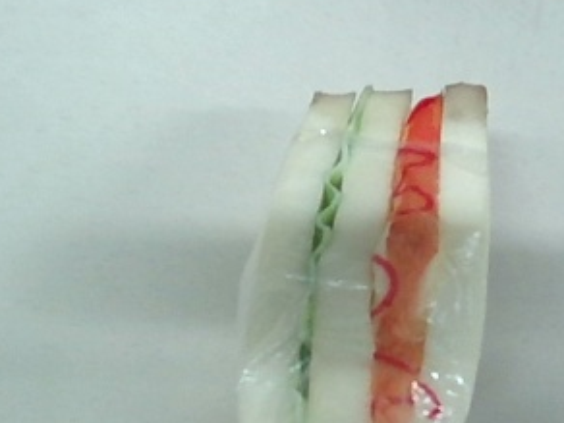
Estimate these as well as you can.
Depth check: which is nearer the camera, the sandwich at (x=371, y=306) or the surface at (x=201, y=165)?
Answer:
The sandwich at (x=371, y=306)
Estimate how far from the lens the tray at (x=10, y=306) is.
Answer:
9.9in
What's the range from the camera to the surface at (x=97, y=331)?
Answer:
10.0in
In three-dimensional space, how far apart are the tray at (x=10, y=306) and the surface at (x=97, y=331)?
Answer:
1.1in
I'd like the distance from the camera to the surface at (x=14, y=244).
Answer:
9.8in
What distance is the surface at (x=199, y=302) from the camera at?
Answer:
9.9in
